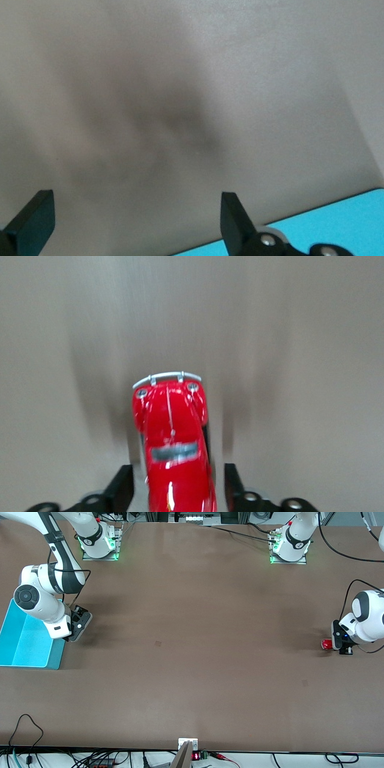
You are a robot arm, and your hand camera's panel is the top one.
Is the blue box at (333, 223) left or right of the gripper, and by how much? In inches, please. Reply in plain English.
I need to move sideways to line up with the blue box at (333, 223), and the move is 6.8 in right.
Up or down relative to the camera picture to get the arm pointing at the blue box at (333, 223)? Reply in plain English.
In the wrist camera frame, the gripper points at the blue box at (333, 223) by going down.
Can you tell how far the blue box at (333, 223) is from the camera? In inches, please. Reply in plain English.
The range from the camera to the blue box at (333, 223) is 10.3 in.
